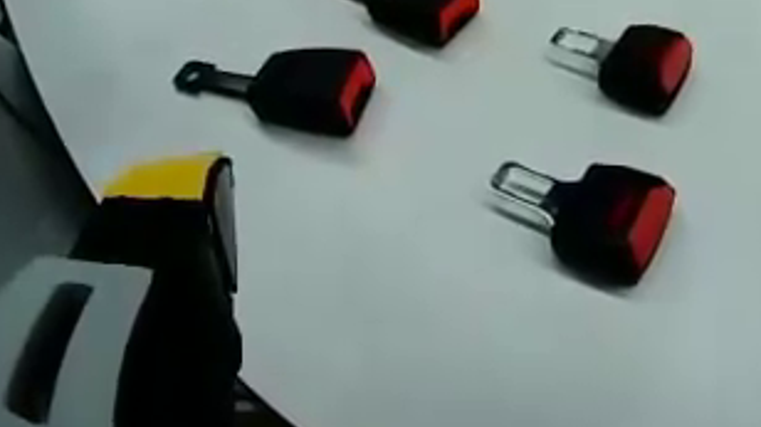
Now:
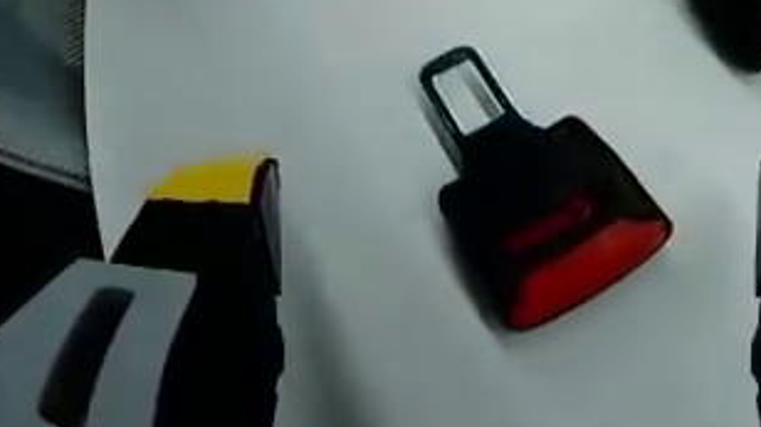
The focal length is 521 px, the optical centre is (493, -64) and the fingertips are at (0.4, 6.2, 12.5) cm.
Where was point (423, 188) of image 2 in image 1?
[530, 251]
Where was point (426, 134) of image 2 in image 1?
[507, 223]
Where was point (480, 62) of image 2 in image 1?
[521, 166]
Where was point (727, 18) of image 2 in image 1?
[632, 95]
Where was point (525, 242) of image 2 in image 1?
[616, 219]
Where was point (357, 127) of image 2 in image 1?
[461, 241]
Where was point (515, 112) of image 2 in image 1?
[557, 180]
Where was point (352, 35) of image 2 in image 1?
[416, 195]
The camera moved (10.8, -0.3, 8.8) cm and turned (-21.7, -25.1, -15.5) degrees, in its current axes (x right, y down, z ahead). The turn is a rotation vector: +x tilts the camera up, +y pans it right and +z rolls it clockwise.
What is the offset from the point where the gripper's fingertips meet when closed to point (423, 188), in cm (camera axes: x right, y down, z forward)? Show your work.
Match in image 1: (530, 251)
Lens distortion: significant, but it mostly cancels in the depth
Corrected for the turn = (530, 251) rotated by (21.7, 25.1, 15.5) degrees = (697, 68)
Shift in x = 697 - 423 = 274 px
Pixels from centre = 697 - 493 = 204 px
Depth = (focal length · move right - pixels from centre · move ahead) / shift = (521 · 10.8 - 204 · 8.8) / 274 = (5626.8 - 1795.2) / 274 = 3831.6 / 274 = 14.0 cm
Right of the camera ≈ -2.1 cm
Down from the camera ≈ 7.5 cm
Offset = (right, down, depth) - fingertips = (-2.1, 7.5, 14.0) - (0.4, 6.2, 12.5) = (-2.5, 1.3, 1.5) cm
Between the fingers? maybe
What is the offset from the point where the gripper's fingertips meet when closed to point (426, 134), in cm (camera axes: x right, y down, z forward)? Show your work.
Match in image 1: (507, 223)
Lens distortion: significant, but it mostly cancels in the depth
Corrected for the turn = (507, 223) rotated by (21.7, 25.1, 15.5) degrees = (684, 38)
Shift in x = 684 - 426 = 258 px
Pixels from centre = 684 - 493 = 191 px
Depth = (focal length · move right - pixels from centre · move ahead) / shift = (521 · 10.8 - 191 · 8.8) / 258 = (5626.8 - 1680.8) / 258 = 3946 / 258 = 15.3 cm
Right of the camera ≈ -2.1 cm
Down from the camera ≈ 6.2 cm
Offset = (right, down, depth) - fingertips = (-2.1, 6.2, 15.3) - (0.4, 6.2, 12.5) = (-2.5, 0.0, 2.8) cm
Between the fingers? no
